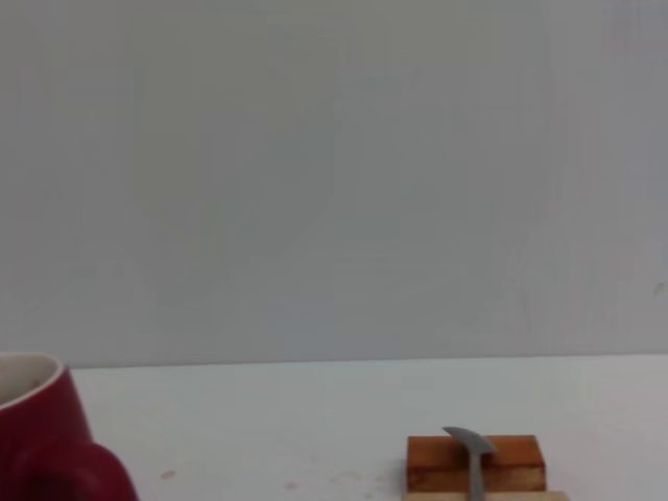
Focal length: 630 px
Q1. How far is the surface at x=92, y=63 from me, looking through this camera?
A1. 17.0 inches

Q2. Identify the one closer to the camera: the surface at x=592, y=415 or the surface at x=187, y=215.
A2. The surface at x=592, y=415

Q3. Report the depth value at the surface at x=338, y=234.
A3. 17.5 inches

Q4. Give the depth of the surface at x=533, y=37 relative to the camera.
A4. 15.6 inches

